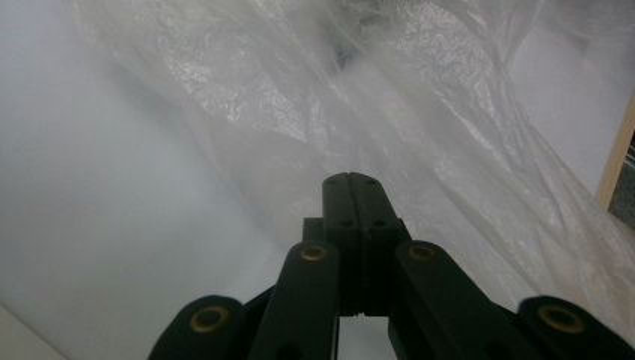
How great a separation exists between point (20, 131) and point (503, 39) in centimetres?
26.4

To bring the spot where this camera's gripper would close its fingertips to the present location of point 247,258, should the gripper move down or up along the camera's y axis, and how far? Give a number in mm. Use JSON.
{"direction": "down", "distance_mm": 27}

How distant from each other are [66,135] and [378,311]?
5.73 inches

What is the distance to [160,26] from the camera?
159mm

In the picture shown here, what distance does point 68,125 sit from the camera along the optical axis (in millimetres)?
140

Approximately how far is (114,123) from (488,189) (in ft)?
0.640

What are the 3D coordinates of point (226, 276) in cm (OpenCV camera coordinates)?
(-3.9, 4.1, 13.8)

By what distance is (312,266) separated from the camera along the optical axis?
0.227ft

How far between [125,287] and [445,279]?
0.123 meters

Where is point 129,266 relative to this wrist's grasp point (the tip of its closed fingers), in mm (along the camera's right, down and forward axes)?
(-86, 27, 18)

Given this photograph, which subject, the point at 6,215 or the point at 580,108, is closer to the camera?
the point at 6,215

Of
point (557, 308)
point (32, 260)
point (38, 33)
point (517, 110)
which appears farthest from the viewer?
point (517, 110)

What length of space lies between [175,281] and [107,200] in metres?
0.045

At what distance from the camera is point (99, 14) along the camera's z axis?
0.154 meters

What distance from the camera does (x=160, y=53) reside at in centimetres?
15.6

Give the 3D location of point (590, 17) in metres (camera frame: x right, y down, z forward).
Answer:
(0.197, -0.118, 0.234)

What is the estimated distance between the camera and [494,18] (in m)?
0.209

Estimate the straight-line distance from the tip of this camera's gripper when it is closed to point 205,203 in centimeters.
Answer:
6.7

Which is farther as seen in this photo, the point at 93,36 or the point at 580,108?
the point at 580,108

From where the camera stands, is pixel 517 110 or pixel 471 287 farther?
pixel 517 110

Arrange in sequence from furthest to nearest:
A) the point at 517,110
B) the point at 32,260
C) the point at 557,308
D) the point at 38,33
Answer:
the point at 517,110
the point at 38,33
the point at 32,260
the point at 557,308

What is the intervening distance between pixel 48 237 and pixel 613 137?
311 millimetres

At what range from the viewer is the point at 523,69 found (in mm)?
206

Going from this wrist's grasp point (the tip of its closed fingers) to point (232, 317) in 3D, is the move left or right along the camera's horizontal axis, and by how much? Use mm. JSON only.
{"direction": "left", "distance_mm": 25}

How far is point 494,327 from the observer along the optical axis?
0.168 ft

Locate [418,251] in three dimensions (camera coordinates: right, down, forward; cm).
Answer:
(2.3, 1.6, 7.4)

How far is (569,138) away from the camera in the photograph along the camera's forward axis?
19.9 cm
